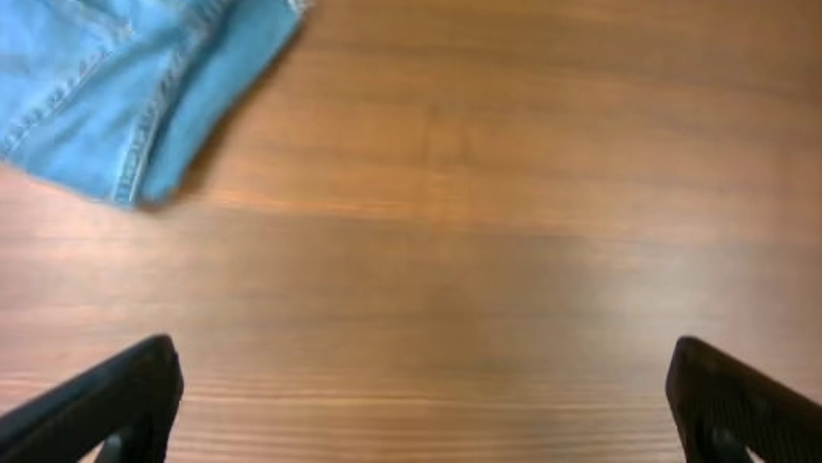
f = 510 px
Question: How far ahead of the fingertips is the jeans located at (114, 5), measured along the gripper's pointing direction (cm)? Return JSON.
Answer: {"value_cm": 28.9}

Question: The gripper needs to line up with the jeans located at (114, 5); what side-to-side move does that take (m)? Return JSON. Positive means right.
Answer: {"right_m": -0.215}

